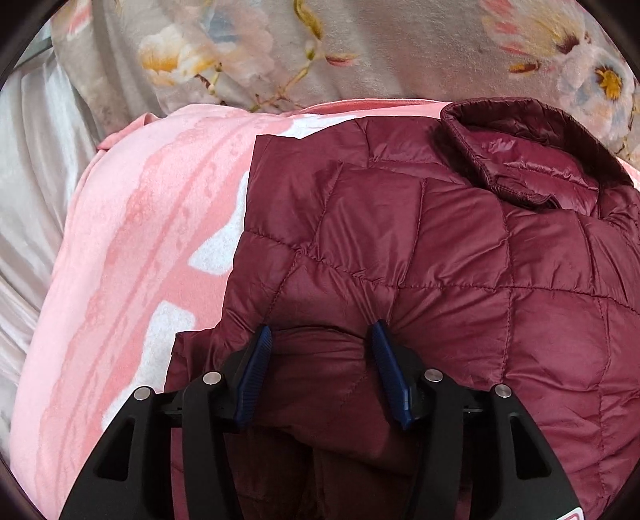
The depth of the surface at (113, 217) is 21 centimeters.
The depth of the surface at (291, 357) is 11 centimeters.
The depth of the surface at (132, 228) is 20 centimeters.
The depth of the surface at (197, 158) is 23 centimeters.
The depth of the surface at (312, 220) is 14 centimeters.
The depth of the surface at (484, 95) is 23 centimeters.
The camera sees the surface at (372, 342) at a depth of 11 centimeters.
Going straight from the surface at (291, 357) to the surface at (197, 158) covers 24 centimeters.
